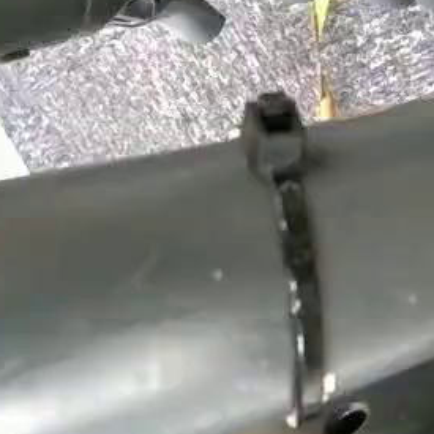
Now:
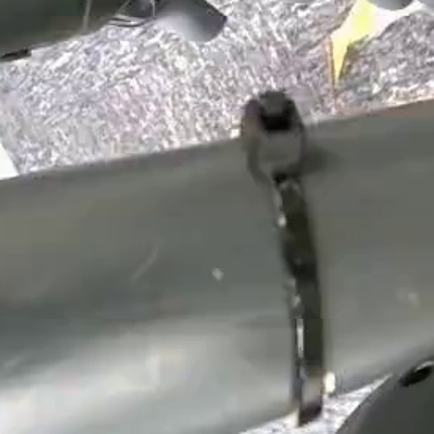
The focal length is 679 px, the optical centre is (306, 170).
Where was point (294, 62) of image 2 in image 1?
[277, 18]
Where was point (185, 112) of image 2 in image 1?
[172, 72]
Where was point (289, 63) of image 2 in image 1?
[273, 20]
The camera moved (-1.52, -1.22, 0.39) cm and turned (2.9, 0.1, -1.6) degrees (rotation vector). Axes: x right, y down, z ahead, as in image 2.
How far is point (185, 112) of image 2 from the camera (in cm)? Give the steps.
In image 1: (172, 72)
Lens distortion: small
Corrected for the turn = (172, 72) rotated by (-2.9, -0.1, 1.6) degrees = (174, 103)
Disparity in x = 174 - 185 = -11 px
Pixels from centre = 174 - 306 = -132 px
Depth = (focal length * move right - pixels from centre * move ahead) / disparity = (679 * (-1.52) - (-132) * 0.39) / (-11) = (-1032.08 - (-51.48)) / (-11) = -980.6 / (-11) = 89.1 cm
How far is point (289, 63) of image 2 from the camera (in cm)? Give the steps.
In image 1: (273, 20)
Lens distortion: small
Corrected for the turn = (273, 20) rotated by (-2.9, -0.1, 1.6) degrees = (276, 55)
Disparity in x = 276 - 289 = -13 px
Pixels from centre = 276 - 306 = -30 px
Depth = (focal length * move right - pixels from centre * move ahead) / disparity = (679 * (-1.52) - (-30) * 0.39) / (-13) = (-1032.08 - (-11.7)) / (-13) = -1020.38 / (-13) = 78.5 cm
